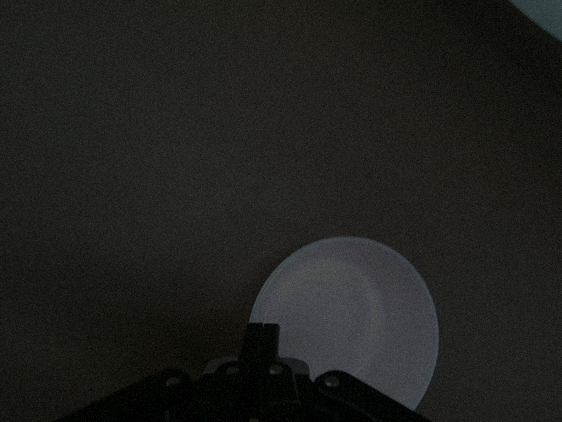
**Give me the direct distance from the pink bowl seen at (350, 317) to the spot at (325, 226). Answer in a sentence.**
The distance from the pink bowl seen at (350, 317) to the spot at (325, 226) is 6.6 centimeters.

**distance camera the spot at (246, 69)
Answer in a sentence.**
By my estimate, the spot at (246, 69) is 24.2 centimeters from the camera.

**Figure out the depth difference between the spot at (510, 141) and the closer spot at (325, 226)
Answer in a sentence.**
The depth gap between the spot at (325, 226) and the farther spot at (510, 141) is 4.4 centimeters.

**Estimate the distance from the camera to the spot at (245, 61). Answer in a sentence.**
The estimated depth of the spot at (245, 61) from the camera is 24.2 centimeters.

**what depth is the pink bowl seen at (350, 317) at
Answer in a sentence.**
Looking through the camera, the pink bowl seen at (350, 317) is about 23.4 centimeters away.

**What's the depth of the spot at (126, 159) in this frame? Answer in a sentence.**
The spot at (126, 159) has a depth from the camera of 22.0 centimeters.

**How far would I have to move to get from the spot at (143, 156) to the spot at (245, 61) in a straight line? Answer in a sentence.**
As the crow flies, the spot at (143, 156) to the spot at (245, 61) is 9.8 centimeters.

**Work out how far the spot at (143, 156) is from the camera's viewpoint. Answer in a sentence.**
The distance between the lens and the spot at (143, 156) is 22.2 centimeters.

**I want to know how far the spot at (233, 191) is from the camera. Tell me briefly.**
The spot at (233, 191) sits 23.4 centimeters from the camera.

